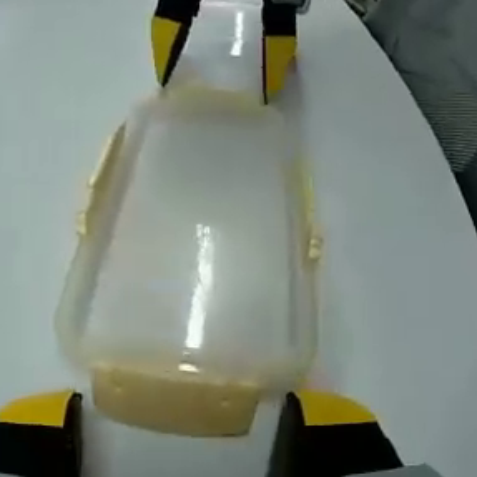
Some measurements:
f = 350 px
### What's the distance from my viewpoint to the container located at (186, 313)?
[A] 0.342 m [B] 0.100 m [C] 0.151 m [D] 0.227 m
C

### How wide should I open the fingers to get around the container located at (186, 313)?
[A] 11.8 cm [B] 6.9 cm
A

